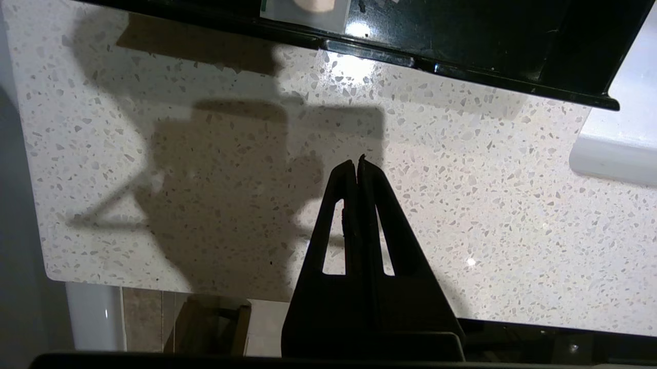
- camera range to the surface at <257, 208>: 20.6 cm.
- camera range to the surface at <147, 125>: 18.1 cm.
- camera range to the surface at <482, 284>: 24.5 cm.
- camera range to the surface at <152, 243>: 21.1 cm.
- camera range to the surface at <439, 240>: 22.6 cm.
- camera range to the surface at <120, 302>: 51.5 cm.
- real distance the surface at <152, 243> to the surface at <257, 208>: 7.2 cm.
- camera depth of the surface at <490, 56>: 16.4 cm.
